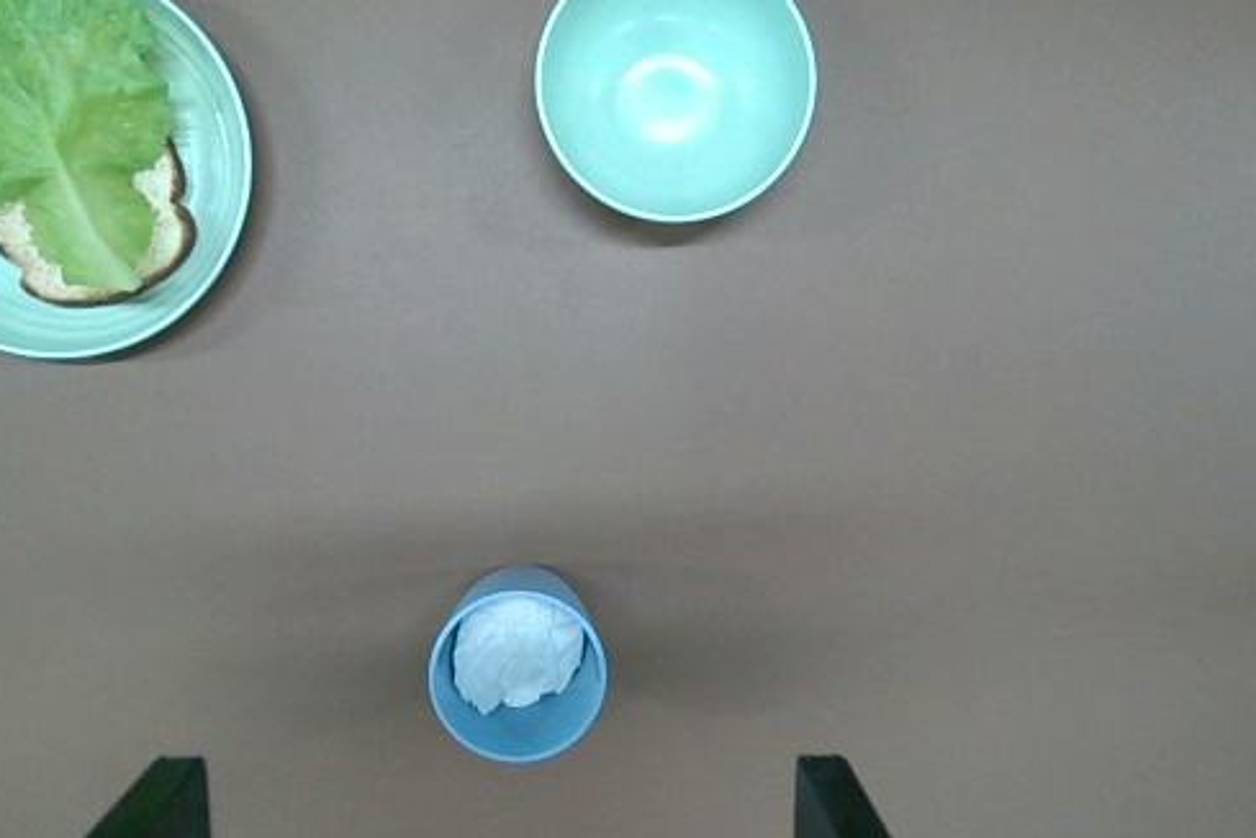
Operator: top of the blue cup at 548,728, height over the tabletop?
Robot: around 0.079 metres
